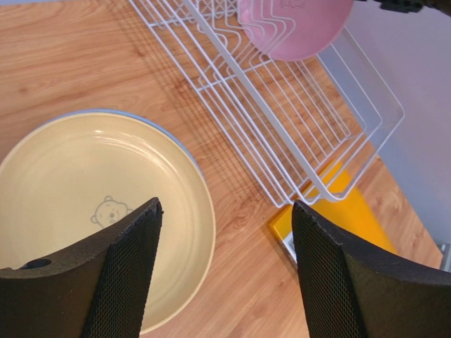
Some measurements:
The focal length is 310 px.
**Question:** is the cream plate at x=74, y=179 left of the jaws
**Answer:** yep

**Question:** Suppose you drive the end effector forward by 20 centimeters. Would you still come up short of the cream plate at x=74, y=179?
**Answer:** nope

